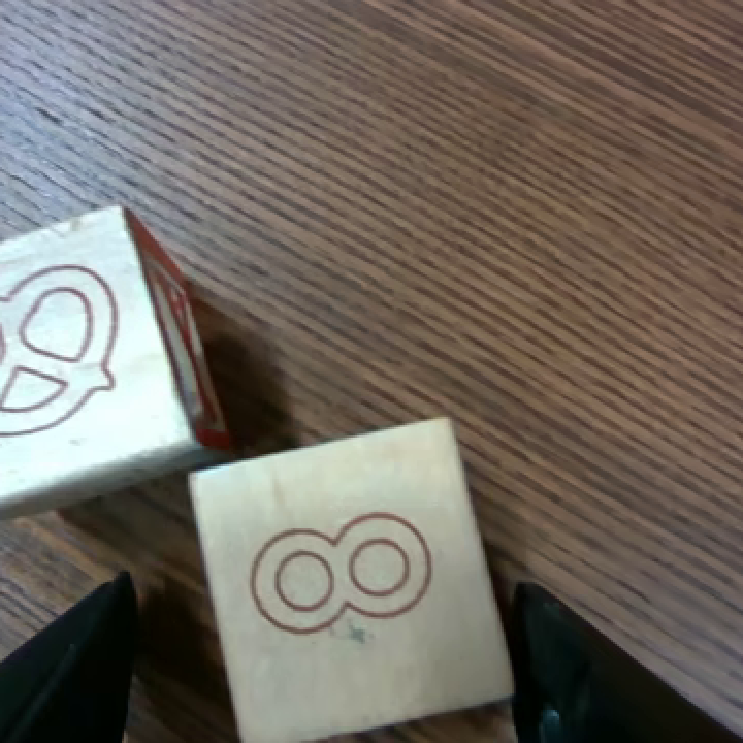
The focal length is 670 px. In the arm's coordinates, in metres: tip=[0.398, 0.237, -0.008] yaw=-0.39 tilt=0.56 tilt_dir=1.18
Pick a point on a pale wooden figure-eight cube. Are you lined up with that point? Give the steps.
Pale wooden figure-eight cube: pixel (347, 589)
Where the gripper would land: (320, 615)
Gap right in the picture ≈ 0.003 m
Gap up in the picture ≈ 0.008 m
Picture right, in the arm's axes = (cos(yaw), sin(yaw)) = (cos(-0.39), sin(-0.39)) = (0.925, -0.380)
Picture up, in the arm's axes = (-sin(yaw), cos(yaw)) = (0.380, 0.925)
Move = gap right * picture right + gap up * picture up = 0.003 * (0.925, -0.380) + 0.008 * (0.380, 0.925) = (0.006, 0.006) m
Target = tip + move = (0.398, 0.237) + (0.006, 0.006) = (0.404, 0.243) m
Distance to move = sqrt(0.006^2 + 0.006^2) = 0.008 m
Lined up (within 0.02 m)? 0.008 < 0.02, so yes
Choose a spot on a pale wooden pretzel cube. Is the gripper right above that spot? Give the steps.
Pale wooden pretzel cube: pixel (42, 393)
Where the gripper would land: (320, 615)
Gap right in the picture ≈ -0.030 m
Gap up in the picture ≈ 0.029 m
Picture right, in the arm's axes = (cos(yaw), sin(yaw)) = (cos(-0.39), sin(-0.39)) = (0.925, -0.380)
Picture up, in the arm's axes = (-sin(yaw), cos(yaw)) = (0.380, 0.925)
Move = gap right * picture right + gap up * picture up = -0.030 * (0.925, -0.380) + 0.029 * (0.380, 0.925) = (-0.017, 0.038) m
Target = tip + move = (0.398, 0.237) + (-0.017, 0.038) = (0.381, 0.275) m
Distance to move = sqrt((-0.017)^2 + 0.038^2) = 0.042 m
Lined up (within 0.02 m)? 0.042 >= 0.02, so no
